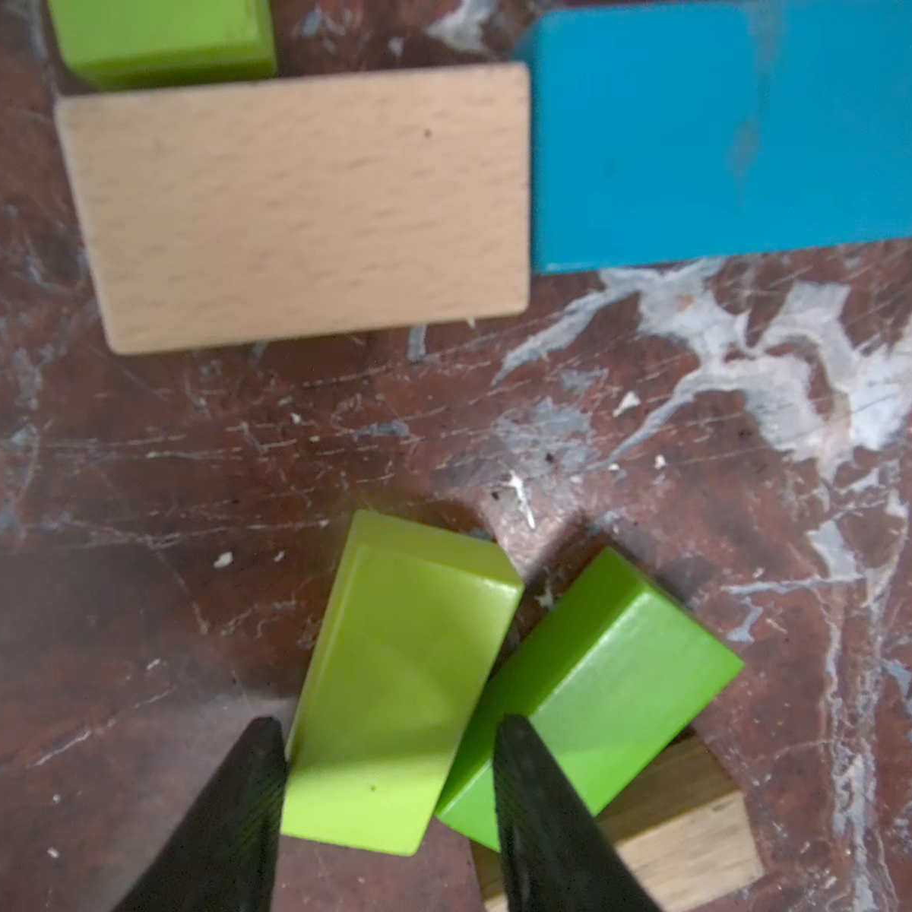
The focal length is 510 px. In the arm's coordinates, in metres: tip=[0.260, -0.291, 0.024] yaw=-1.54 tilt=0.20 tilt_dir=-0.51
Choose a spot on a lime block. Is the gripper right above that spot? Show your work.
Lime block: pixel (398, 678)
Where the gripper would land: (390, 743)
Gap right in the picture ≈ 0.001 m
Gap up in the picture ≈ 0.015 m
Picture right, in the arm's axes = (cos(yaw), sin(yaw)) = (cos(-1.54), sin(-1.54)) = (0.031, -1.000)
Picture up, in the arm's axes = (-sin(yaw), cos(yaw)) = (1.000, 0.031)
Move = gap right * picture right + gap up * picture up = 0.001 * (0.031, -1.000) + 0.015 * (1.000, 0.031) = (0.015, -0.001) m
New position = tip + move = (0.260, -0.291) + (0.015, -0.001) = (0.275, -0.292) m
Distance to move = sqrt(0.015^2 + (-0.001)^2) = 0.015 m
Lined up (within 0.02 m)? 0.015 < 0.02, so yes
